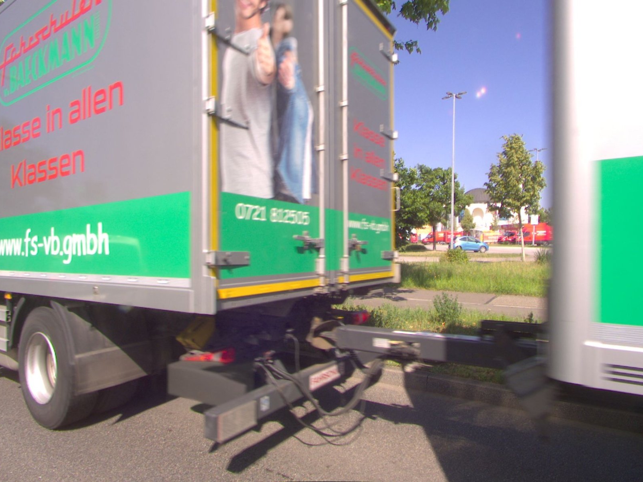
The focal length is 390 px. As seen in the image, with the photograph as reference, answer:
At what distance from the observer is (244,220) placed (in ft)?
7.17

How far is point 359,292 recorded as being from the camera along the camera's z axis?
3.28 metres

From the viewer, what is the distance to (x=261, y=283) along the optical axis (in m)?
2.32

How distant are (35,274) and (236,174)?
2.43 m

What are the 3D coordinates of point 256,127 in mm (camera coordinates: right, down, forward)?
(-372, -630, 2288)

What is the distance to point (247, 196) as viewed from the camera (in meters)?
2.18

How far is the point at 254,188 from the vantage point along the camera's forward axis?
2288 millimetres

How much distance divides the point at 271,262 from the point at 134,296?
5550 mm

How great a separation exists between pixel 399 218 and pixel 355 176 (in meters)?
0.88

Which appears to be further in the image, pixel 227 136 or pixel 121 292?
pixel 121 292

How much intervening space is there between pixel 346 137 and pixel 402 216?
1181mm

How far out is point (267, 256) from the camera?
2.36 metres

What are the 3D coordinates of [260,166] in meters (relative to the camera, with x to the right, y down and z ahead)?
(-0.35, -0.42, 2.31)

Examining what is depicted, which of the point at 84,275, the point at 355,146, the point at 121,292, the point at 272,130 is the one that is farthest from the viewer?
the point at 121,292

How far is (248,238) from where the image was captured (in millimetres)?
2235

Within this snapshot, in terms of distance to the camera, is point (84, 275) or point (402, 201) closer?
point (84, 275)

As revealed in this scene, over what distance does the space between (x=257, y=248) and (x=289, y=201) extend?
0.42 m

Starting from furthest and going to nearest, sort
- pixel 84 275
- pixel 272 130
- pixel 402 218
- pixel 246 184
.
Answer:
1. pixel 402 218
2. pixel 84 275
3. pixel 272 130
4. pixel 246 184

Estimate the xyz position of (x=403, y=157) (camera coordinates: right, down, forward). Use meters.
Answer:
(0.84, -0.82, 4.05)

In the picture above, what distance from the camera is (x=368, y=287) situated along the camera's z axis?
341 cm

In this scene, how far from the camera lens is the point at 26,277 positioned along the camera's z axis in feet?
11.4

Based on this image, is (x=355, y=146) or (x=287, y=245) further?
(x=355, y=146)

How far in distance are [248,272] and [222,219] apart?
35cm
